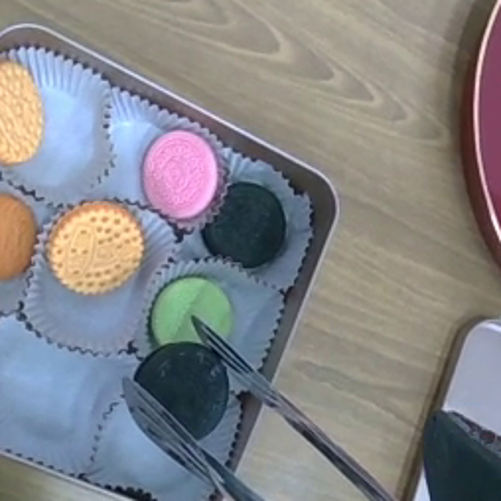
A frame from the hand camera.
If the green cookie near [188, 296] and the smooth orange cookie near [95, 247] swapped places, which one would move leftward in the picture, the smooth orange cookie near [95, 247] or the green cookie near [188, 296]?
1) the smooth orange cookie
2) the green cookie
2
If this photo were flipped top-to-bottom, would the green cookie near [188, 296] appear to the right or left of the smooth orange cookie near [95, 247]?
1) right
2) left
1
